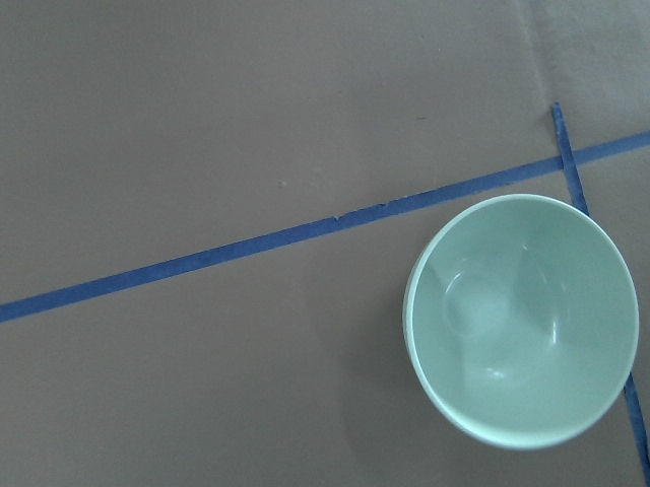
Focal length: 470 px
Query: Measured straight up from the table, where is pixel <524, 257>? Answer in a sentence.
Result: Measured up from the table, pixel <524, 257> is at 1.8 centimetres.
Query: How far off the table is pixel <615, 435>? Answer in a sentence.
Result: Pixel <615, 435> is 0.0 centimetres above the table.
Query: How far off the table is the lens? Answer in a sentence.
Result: The camera is 29.4 centimetres above the table.
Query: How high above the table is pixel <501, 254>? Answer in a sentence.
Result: Measured up from the table, pixel <501, 254> is at 1.6 centimetres.
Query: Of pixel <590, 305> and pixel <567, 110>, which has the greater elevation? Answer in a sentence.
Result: Of pixel <590, 305> and pixel <567, 110>, pixel <590, 305> is higher.
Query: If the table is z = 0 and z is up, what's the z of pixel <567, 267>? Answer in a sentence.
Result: Relative to the table, the height of pixel <567, 267> is 2.7 centimetres.
